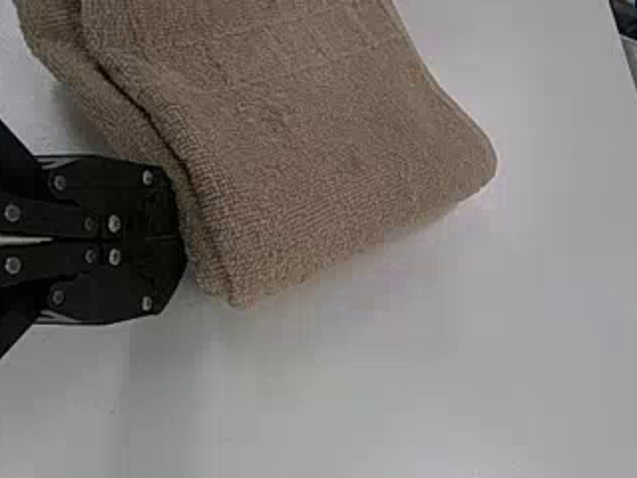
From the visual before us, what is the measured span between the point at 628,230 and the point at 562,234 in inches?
2.83

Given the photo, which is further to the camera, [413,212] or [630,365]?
[630,365]

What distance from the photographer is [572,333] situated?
270mm

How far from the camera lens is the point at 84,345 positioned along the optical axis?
18.0 cm

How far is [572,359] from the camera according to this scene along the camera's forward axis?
0.863 feet

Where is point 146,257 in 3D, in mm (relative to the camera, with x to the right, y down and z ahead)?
(-65, 7, 165)

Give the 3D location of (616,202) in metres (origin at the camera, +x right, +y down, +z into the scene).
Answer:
(0.235, -0.029, 0.330)

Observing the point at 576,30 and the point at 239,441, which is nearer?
the point at 239,441

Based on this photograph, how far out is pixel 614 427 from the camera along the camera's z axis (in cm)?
25.6

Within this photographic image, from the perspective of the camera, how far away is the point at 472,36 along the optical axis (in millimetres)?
344

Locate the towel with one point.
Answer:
(305, 150)

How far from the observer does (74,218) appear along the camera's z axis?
5.13 inches

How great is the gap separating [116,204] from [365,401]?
0.143 m

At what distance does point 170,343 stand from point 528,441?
0.197 meters

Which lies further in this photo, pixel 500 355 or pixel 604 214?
pixel 604 214

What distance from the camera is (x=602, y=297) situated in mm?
291

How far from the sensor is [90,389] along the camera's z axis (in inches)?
6.91

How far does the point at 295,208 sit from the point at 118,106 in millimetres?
86
